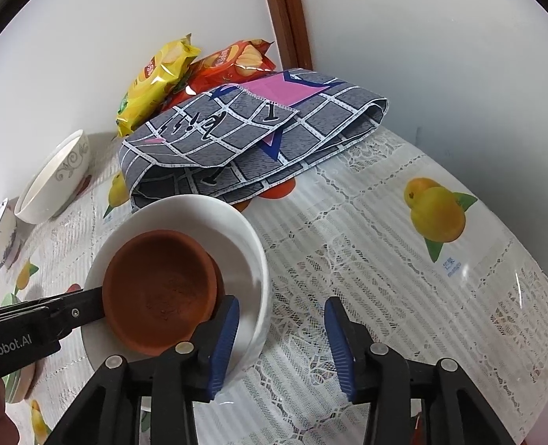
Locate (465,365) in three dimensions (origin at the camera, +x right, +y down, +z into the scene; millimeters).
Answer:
(121, 88, 97)

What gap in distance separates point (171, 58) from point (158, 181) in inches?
8.71

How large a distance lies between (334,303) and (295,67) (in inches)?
21.37

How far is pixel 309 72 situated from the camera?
0.269 m

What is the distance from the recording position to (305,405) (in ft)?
0.359

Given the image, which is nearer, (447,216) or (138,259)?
(138,259)

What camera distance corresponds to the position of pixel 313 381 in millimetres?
117

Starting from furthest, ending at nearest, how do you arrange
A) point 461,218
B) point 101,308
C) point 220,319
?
point 461,218, point 101,308, point 220,319

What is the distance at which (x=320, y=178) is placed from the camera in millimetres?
208

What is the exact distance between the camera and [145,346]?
0.341 ft

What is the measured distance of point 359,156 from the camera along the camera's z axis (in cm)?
21.3

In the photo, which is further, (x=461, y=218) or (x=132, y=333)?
(x=461, y=218)

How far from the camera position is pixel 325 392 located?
4.40 inches

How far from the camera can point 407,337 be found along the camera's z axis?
120mm

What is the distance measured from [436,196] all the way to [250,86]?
0.235 metres

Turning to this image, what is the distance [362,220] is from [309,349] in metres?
0.101

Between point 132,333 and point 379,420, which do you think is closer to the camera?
point 379,420

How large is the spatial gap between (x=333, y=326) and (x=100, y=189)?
1.115ft

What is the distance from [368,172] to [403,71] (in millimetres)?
236

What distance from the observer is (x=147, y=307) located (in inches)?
4.96

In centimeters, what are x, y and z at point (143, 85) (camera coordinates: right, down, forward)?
(-20.3, -21.8, 29.6)

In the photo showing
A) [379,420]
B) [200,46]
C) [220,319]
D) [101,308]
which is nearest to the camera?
[379,420]

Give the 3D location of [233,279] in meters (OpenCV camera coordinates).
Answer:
(-0.023, 0.032, 0.132)
